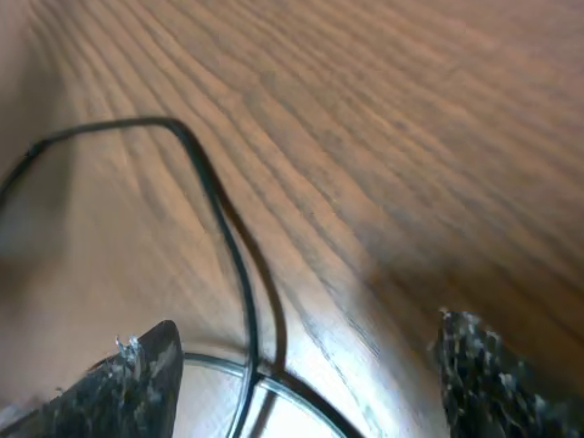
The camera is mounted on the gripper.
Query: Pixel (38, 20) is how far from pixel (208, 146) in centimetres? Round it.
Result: Approx. 22 centimeters
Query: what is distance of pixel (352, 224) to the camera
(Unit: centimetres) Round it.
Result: Approx. 14 centimeters
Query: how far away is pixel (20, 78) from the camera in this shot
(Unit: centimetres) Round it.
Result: Approx. 29 centimeters
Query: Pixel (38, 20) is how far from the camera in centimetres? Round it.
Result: Approx. 30 centimeters
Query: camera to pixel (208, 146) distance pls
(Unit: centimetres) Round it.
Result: Approx. 18 centimeters
